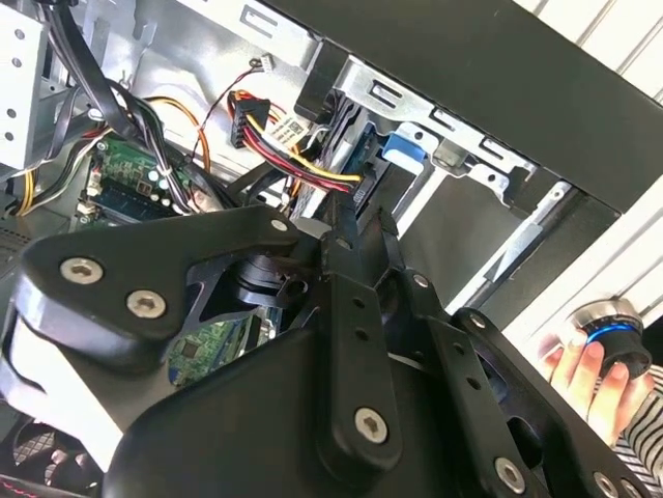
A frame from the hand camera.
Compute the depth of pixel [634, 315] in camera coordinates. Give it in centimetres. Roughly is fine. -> 39 centimetres
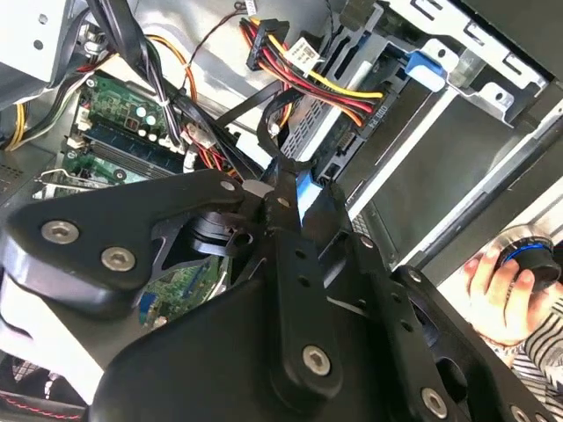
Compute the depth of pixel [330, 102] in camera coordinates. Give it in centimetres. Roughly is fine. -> 16 centimetres
